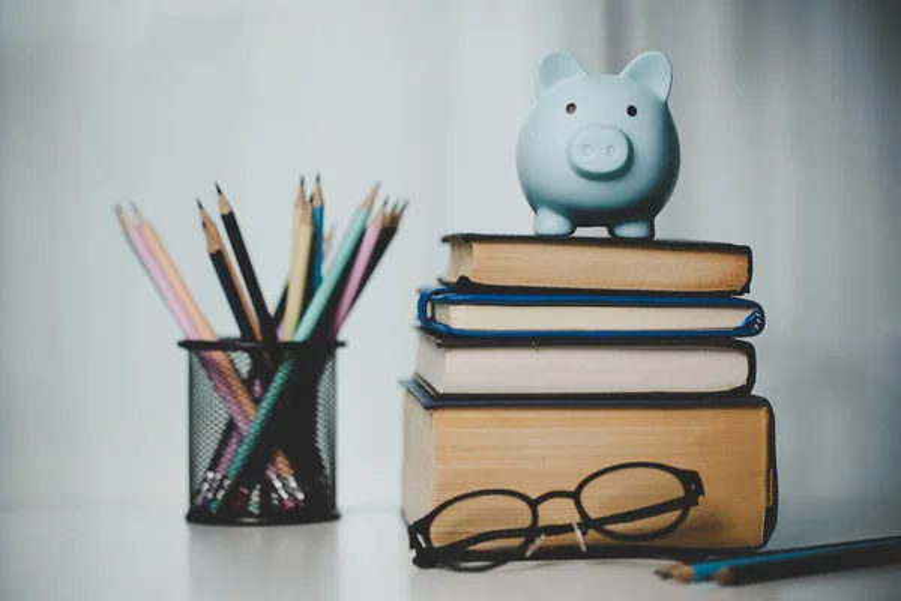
The real width of the blue piggy bank is roughly 8 centimeters.
Of the two, the thick book @ 589,449 and the colored pencil @ 301,335, the one nearest the camera is the thick book.
The actual length of the colored pencil @ 301,335 is close to 19 centimeters.
The actual length of the eyeglasses is close to 13 centimeters.
